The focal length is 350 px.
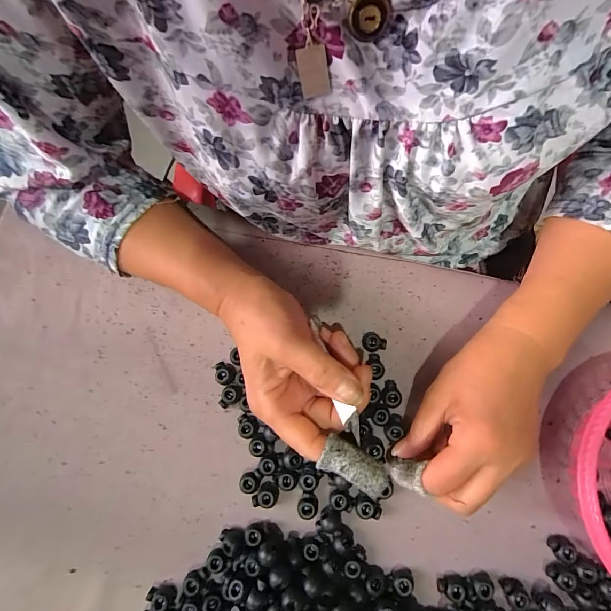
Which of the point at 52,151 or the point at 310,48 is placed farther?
the point at 52,151

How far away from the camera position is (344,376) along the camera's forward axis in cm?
20.3

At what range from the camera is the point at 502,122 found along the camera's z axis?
7.45 inches

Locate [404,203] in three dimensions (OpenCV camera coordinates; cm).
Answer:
(7.0, -7.1, 24.3)

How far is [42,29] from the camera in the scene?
18.8 centimetres

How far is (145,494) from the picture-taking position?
0.277 m

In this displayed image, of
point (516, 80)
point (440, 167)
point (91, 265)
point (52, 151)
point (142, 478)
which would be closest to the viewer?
point (516, 80)

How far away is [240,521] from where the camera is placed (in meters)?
0.266

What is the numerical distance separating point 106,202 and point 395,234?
0.742ft

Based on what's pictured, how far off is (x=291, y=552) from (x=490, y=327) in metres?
0.219

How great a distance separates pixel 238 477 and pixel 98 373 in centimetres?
15.0

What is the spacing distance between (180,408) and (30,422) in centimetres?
12.7

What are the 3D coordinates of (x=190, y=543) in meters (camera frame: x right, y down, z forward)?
(-0.089, 0.187, 0.267)

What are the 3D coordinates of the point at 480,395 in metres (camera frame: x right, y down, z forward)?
(0.108, 0.056, 0.203)

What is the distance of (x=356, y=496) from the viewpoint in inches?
10.36

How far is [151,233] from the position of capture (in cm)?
26.4

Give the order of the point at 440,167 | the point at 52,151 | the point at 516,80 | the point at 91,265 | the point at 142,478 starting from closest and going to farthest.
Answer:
the point at 516,80 → the point at 440,167 → the point at 52,151 → the point at 142,478 → the point at 91,265

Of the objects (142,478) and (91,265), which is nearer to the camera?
(142,478)

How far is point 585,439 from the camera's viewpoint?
0.716 ft

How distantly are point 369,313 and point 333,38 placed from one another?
188mm

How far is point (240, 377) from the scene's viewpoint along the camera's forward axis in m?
0.286

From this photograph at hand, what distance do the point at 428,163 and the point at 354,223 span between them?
0.073 meters

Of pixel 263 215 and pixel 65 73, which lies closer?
pixel 65 73
